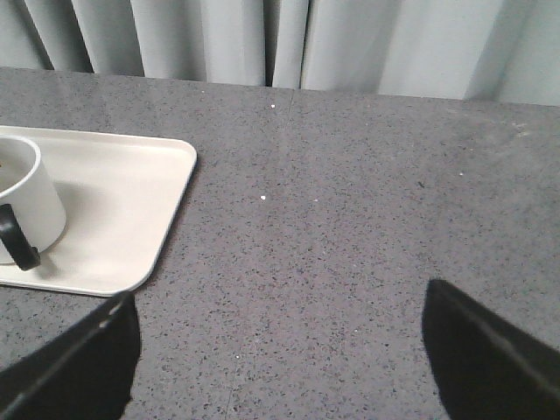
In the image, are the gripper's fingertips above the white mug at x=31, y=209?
Nope.
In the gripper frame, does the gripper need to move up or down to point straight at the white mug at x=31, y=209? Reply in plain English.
To aim directly at the white mug at x=31, y=209, the end effector must shift, in its own frame, down.
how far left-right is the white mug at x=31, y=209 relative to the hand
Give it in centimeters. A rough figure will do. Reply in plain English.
The side offset from the fingertips to the white mug at x=31, y=209 works out to 22 centimeters to the left.
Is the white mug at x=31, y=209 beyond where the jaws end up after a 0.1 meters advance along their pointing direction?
Yep.
